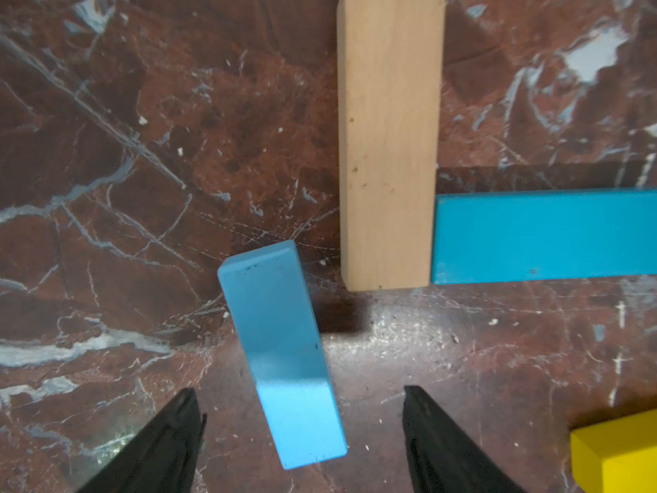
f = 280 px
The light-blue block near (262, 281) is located 4.1 cm from the end effector's fingertips.
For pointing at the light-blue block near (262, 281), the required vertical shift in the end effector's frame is up.
